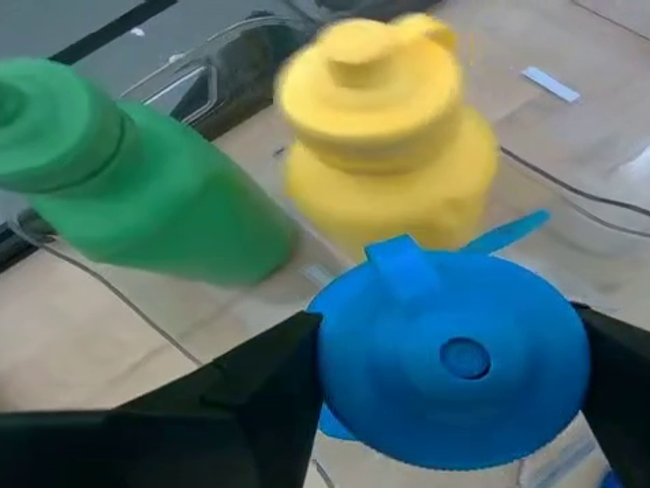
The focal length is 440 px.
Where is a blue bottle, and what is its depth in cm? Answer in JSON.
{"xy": [451, 358], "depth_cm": 8.4}
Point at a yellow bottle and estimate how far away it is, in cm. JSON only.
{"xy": [385, 137], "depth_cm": 14.4}
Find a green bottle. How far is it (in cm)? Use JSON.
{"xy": [108, 185], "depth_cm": 16.1}
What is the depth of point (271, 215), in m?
0.24
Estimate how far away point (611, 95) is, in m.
0.28
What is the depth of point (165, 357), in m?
0.26
